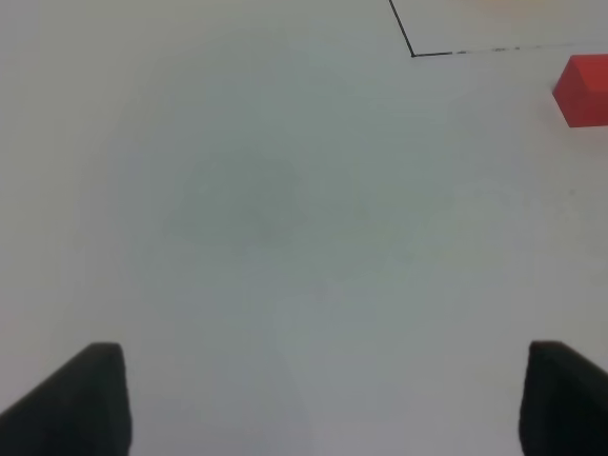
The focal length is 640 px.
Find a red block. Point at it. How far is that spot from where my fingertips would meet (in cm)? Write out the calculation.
Where the fingertips would meet: pixel (332, 362), depth ≈ 12.4 cm
Red block: pixel (595, 90), depth ≈ 47.2 cm
Forward = object depth − fingertip depth = 47.2 − 12.4 = 34.8 cm
Right of the fingertips ≈ 20.3 cm
Down from the fingertips ≈ -11.6 cm
Distance = √(forward² + right² + down²) = √(34.8² + 20.3² + (-11.6)²) = 41.9 cm
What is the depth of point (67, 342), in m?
0.371
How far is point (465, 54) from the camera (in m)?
0.549
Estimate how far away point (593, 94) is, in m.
0.473
